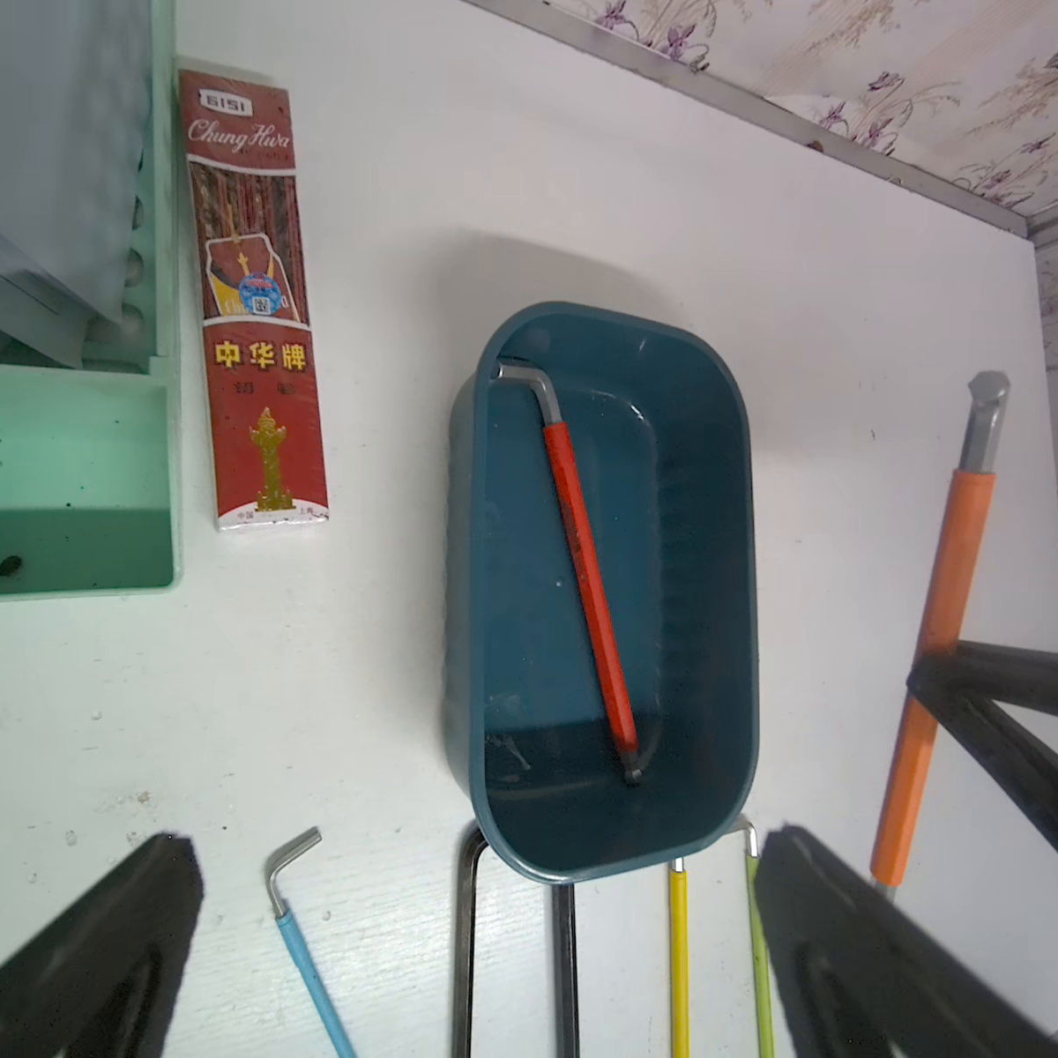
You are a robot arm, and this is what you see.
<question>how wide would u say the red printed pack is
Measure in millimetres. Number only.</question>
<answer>44</answer>
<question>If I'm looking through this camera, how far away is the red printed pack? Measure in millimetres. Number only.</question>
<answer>268</answer>
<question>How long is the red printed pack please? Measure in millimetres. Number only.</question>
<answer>191</answer>
